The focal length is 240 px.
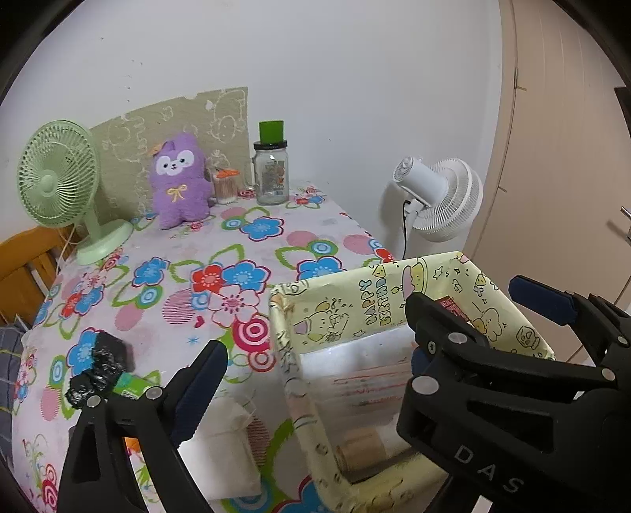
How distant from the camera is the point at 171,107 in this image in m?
0.40

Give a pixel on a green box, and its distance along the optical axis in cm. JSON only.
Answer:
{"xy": [130, 385], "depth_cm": 16.8}

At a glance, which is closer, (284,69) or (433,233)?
(284,69)

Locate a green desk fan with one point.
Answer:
(59,182)

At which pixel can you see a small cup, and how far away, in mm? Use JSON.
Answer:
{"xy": [226, 186], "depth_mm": 518}

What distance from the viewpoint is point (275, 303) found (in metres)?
0.17

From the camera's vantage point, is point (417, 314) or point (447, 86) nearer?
point (417, 314)

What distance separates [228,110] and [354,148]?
1.280ft

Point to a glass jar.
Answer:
(271, 174)

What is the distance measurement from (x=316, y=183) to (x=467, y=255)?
0.97 m

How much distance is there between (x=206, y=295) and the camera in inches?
12.10

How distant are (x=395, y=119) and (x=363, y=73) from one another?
195 millimetres

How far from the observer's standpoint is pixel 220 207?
0.53 meters

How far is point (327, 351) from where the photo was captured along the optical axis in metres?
0.23

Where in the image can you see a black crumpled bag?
(99,371)

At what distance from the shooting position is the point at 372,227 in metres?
0.89

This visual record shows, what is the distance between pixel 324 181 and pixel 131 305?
613 mm

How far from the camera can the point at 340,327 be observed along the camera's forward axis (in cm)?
22.0

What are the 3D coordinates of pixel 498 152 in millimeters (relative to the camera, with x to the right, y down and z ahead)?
(835, -570, 786)

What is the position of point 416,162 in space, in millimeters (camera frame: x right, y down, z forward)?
(281, -324, 599)

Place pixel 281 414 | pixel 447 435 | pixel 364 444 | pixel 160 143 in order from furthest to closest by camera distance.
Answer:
pixel 160 143
pixel 281 414
pixel 364 444
pixel 447 435

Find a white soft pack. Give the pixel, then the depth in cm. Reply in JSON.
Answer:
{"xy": [221, 446], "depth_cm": 14.6}

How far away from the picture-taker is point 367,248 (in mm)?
404
